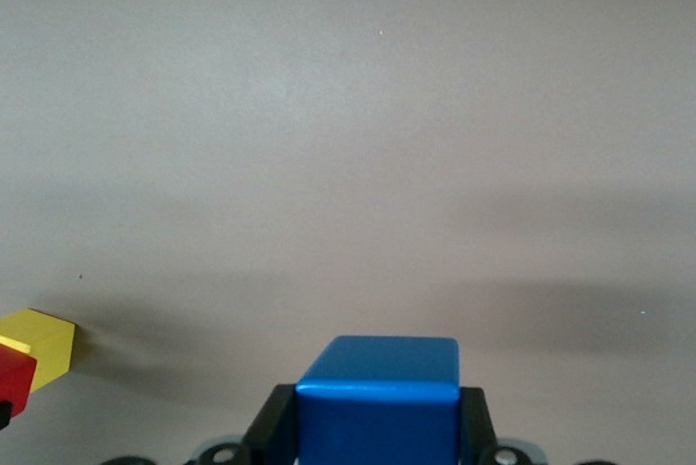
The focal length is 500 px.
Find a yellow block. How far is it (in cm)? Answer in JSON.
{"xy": [41, 335], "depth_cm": 41.3}
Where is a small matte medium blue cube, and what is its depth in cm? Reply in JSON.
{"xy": [378, 398], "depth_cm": 14.0}
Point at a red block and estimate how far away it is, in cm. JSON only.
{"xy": [18, 366], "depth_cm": 38.5}
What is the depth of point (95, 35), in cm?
38.6
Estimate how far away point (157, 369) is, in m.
0.441
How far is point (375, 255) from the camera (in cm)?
39.9
